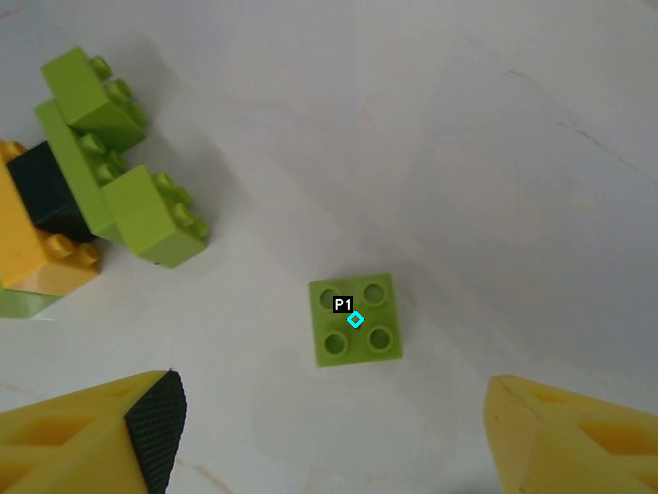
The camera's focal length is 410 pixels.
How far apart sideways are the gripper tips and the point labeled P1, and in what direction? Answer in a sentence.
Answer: The lateral shift required before the jaws line up with the point labeled P1 is 0.8 cm to the right.
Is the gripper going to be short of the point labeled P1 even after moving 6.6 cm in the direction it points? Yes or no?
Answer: no
